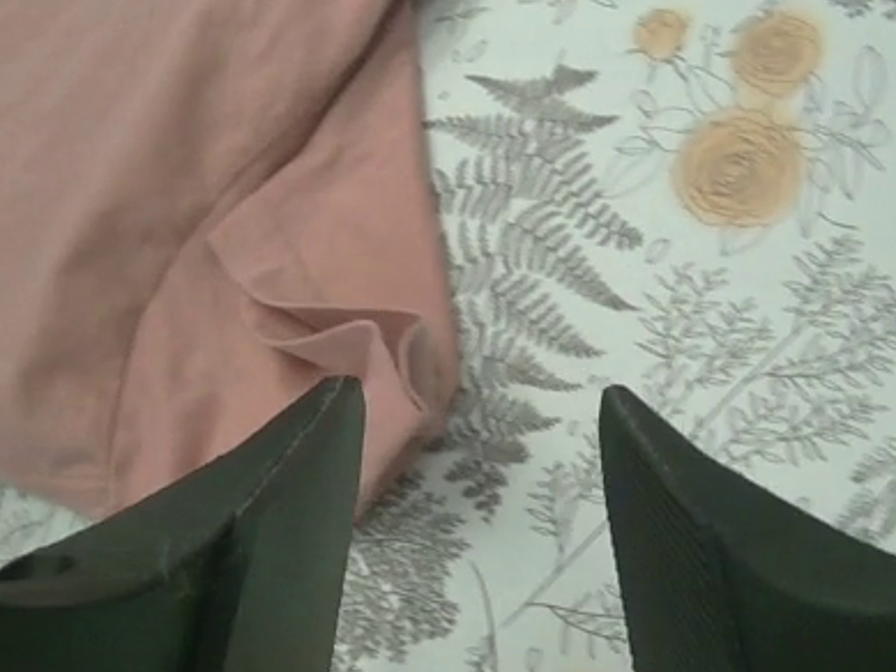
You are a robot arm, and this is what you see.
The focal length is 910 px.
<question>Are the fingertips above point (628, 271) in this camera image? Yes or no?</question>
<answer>no</answer>
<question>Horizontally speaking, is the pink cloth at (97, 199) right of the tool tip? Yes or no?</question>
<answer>no</answer>
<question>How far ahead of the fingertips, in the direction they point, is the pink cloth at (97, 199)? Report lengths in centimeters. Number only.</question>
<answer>16.1</answer>
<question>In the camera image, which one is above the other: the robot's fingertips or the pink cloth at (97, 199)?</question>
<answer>the pink cloth at (97, 199)</answer>
